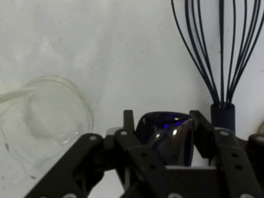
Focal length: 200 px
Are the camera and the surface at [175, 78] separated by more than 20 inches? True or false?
False
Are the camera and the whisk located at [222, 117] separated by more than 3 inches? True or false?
True
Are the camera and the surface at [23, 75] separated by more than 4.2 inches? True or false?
True
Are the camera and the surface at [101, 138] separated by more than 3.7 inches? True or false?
True
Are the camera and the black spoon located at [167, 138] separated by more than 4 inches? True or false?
True
